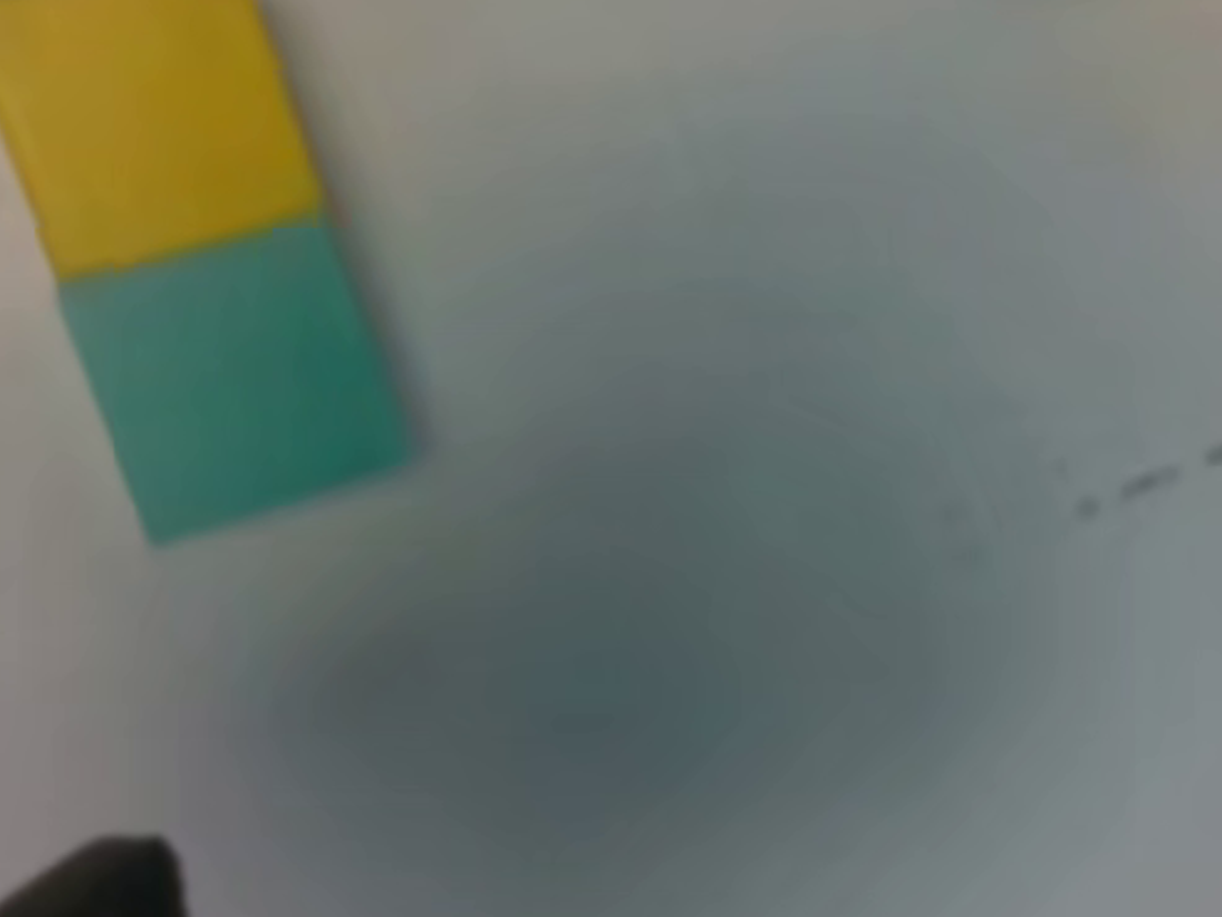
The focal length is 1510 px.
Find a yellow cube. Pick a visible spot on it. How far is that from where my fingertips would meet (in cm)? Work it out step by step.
Where the fingertips would meet: pixel (785, 883), depth ≈ 12.0 cm
Yellow cube: pixel (135, 83), depth ≈ 22.8 cm
Forward = object depth − fingertip depth = 22.8 − 12.0 = 10.8 cm
Right of the fingertips ≈ -9.5 cm
Down from the fingertips ≈ -9.3 cm
Total distance = √(forward² + right² + down²) = √(10.8² + (-9.5)² + (-9.3)²) = 17.1 cm
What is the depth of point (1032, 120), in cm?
33.7
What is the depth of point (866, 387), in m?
0.329
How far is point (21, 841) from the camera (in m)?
0.272
